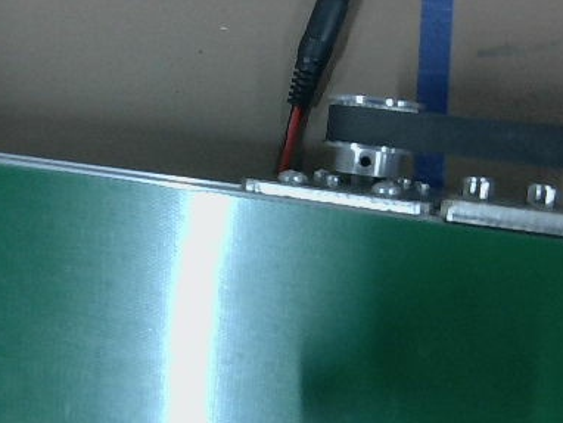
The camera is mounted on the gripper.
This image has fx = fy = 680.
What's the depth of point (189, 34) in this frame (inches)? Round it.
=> Around 10 in.
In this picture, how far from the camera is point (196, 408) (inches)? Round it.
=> Maybe 7 in.
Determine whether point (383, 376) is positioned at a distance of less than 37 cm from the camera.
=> Yep.
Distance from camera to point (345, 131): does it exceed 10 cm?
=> Yep.
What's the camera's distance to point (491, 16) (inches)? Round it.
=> Close to 9 in.
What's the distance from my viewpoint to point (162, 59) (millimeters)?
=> Point (162, 59) sits about 255 mm away.
